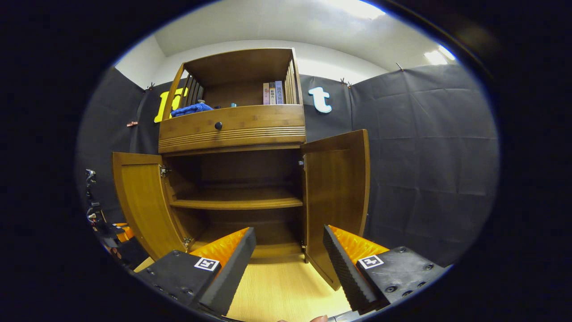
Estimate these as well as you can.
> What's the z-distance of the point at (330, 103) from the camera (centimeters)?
111.0
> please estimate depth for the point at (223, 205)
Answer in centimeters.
46.1
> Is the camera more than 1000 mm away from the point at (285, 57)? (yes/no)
no
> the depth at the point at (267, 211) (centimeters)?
82.9
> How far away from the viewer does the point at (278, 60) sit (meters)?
0.561
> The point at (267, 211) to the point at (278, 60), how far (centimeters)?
98.6
